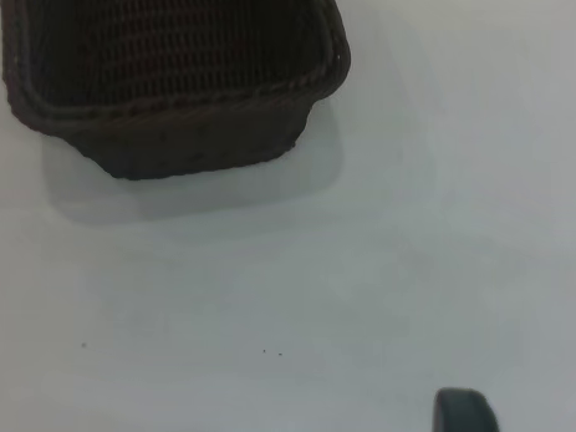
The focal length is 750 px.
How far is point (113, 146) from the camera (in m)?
0.45
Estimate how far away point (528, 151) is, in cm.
55.5
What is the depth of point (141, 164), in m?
0.49
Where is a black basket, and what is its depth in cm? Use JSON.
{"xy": [163, 112], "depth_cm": 42.5}
